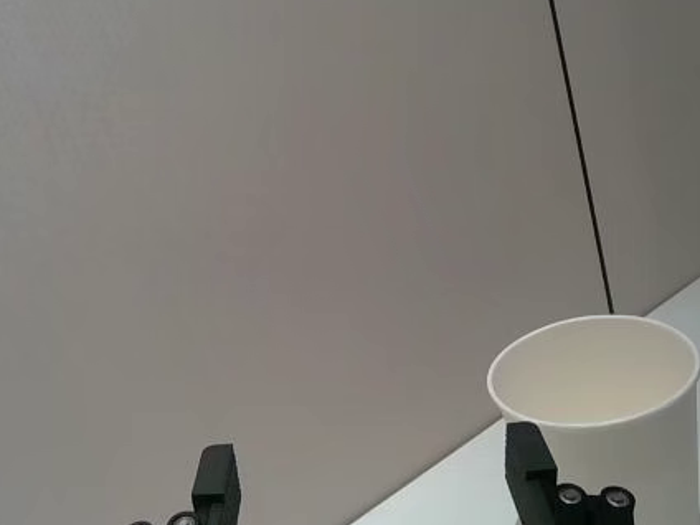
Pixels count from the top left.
Where along the depth axis is the surface at (248,307), counting from the camera (inches)? Roughly is fine. Leave out the unit. Answer: 14
Range to the surface at (463,524) (inches)? Roughly is fine. Leave out the unit. Answer: 15
camera to the surface at (647,0) distance pls
[inches] Roughly is fine. Leave out the unit. Answer: 19
Which object lies further away from the lens, the surface at (111,139) or the surface at (577,235)? Answer: surface at (577,235)
